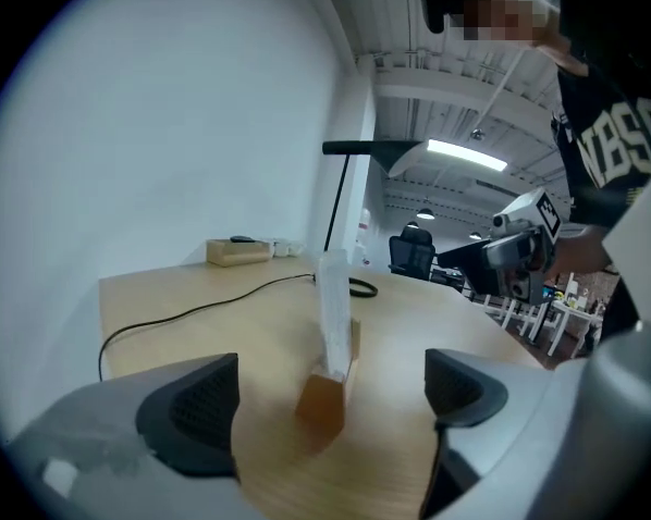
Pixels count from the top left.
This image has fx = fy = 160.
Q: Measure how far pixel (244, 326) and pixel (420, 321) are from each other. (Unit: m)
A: 0.37 meters
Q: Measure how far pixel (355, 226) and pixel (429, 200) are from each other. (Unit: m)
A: 4.07 meters
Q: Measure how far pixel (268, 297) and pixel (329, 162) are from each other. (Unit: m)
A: 1.25 meters
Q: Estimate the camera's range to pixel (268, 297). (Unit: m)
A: 0.35 meters
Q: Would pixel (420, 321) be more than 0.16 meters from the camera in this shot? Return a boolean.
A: true
